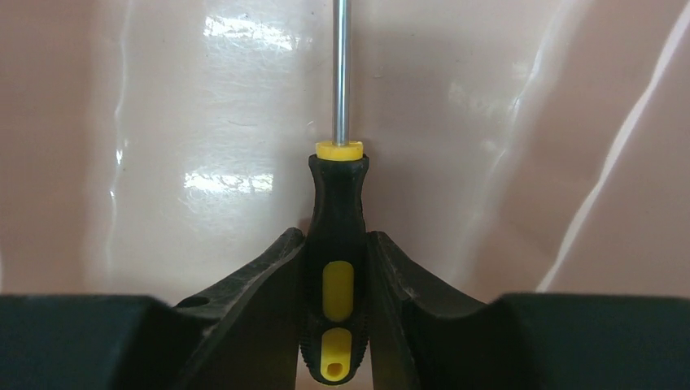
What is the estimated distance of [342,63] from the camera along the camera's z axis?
0.392 ft

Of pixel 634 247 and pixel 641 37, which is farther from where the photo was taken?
pixel 634 247

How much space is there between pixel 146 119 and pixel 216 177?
0.113 feet

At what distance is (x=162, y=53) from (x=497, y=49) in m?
0.126

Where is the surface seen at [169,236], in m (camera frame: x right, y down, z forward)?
(-0.075, 0.018, 0.152)

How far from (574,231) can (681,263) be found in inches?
2.29

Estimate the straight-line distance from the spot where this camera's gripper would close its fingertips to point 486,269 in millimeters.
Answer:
69

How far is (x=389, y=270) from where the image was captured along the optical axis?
9.8 centimetres

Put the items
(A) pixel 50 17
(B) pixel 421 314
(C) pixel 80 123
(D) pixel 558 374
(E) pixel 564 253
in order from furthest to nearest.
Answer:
1. (E) pixel 564 253
2. (C) pixel 80 123
3. (A) pixel 50 17
4. (B) pixel 421 314
5. (D) pixel 558 374

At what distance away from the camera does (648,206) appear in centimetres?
16.0

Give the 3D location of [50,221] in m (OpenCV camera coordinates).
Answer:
(-0.107, 0.010, 0.128)

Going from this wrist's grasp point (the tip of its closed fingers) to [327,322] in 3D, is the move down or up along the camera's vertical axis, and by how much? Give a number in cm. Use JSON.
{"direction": "down", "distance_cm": 2.7}

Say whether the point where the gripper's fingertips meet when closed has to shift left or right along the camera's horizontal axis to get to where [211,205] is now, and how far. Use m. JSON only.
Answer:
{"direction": "left", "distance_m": 0.052}

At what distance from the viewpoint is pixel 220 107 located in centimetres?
13.6

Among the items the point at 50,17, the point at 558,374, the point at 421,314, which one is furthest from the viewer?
the point at 50,17

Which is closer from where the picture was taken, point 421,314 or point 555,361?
point 555,361

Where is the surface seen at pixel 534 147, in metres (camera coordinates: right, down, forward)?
(0.080, -0.020, 0.145)

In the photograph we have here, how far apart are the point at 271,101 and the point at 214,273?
81 millimetres

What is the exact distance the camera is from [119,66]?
12.8 centimetres

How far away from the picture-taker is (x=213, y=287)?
0.085 meters

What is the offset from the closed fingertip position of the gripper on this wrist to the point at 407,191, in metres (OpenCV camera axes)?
(0.031, -0.020, 0.002)

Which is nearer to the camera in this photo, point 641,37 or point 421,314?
point 421,314

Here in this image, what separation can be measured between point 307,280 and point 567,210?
12.5 centimetres

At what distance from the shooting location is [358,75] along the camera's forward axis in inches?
5.30

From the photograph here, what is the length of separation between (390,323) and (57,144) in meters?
0.127

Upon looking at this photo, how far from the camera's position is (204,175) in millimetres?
144

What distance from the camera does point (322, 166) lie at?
11.8cm
